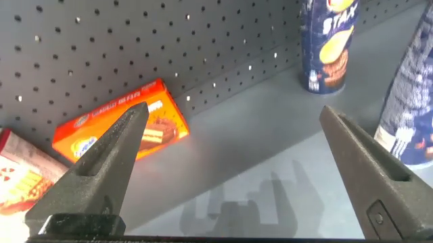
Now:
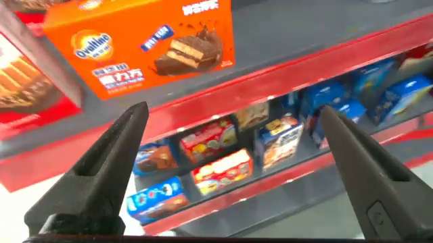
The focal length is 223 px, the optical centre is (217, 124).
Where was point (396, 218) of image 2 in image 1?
on the gripper
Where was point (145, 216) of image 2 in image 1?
out of view
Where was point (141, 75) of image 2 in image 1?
out of view
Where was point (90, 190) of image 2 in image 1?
on the gripper
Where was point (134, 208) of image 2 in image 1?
out of view
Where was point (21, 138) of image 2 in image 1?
out of view
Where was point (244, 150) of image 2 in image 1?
out of view
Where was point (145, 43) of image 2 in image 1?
out of view
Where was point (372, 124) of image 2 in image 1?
hidden
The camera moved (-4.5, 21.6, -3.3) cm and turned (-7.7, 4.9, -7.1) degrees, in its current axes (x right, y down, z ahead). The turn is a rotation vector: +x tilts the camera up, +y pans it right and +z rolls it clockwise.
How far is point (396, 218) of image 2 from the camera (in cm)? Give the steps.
In image 1: it moves with the camera, so can't triangulate
Estimated depth: about 7.1 cm
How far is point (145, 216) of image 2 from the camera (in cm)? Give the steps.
In image 1: out of view, so can't triangulate
Estimated depth: about 52.2 cm
